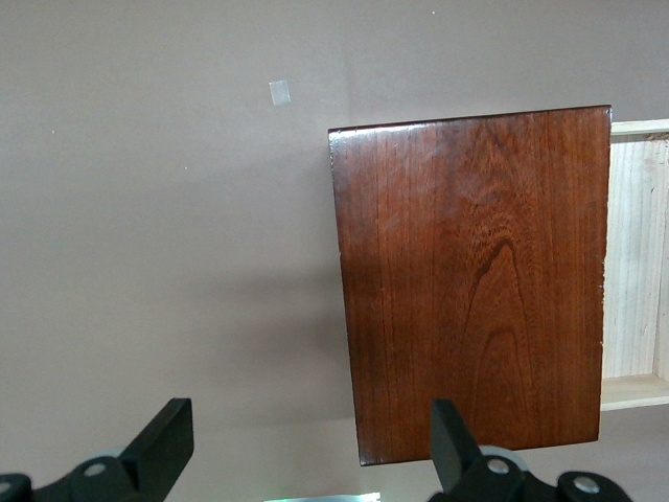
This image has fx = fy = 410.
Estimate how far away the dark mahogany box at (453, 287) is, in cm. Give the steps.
Real size ≈ 25.3 cm
Edges: (344, 297), (604, 274)
Size in the image = √((604 - 344)² + (297 - 274)²) = 261 px
Depth = focal length · real size / size in the image = 410 · 25.3 / 261 = 39.7 cm
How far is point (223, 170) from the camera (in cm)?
56.8
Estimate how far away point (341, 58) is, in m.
0.543
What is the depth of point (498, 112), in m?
0.561
